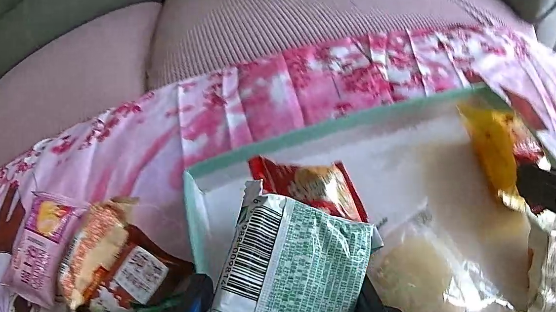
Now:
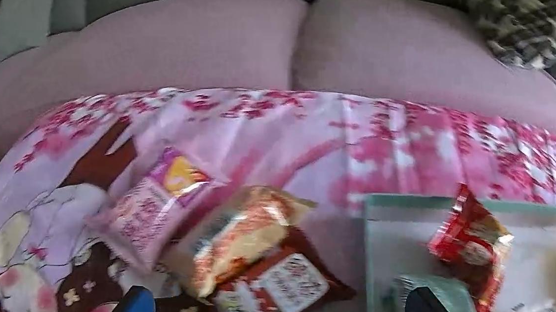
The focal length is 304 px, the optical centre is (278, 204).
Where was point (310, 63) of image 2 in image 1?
[156, 63]
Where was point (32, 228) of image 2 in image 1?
out of view
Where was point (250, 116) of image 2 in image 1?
[101, 138]
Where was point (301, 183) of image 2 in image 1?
[144, 182]
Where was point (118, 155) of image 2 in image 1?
[13, 218]
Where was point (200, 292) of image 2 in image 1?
[72, 306]
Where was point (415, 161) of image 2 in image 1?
[247, 116]
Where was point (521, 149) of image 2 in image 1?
[374, 58]
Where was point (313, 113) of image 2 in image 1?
[152, 112]
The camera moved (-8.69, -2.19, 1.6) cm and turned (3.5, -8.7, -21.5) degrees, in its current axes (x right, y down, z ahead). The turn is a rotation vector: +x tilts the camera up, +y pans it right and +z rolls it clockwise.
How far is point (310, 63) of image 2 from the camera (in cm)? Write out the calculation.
Same point in image 1: (156, 63)
Lens distortion: too large to triangulate
Depth ≈ 43.4 cm
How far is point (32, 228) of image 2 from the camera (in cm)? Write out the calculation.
Same point in image 1: out of view, so can't triangulate
Depth ≈ 22.2 cm
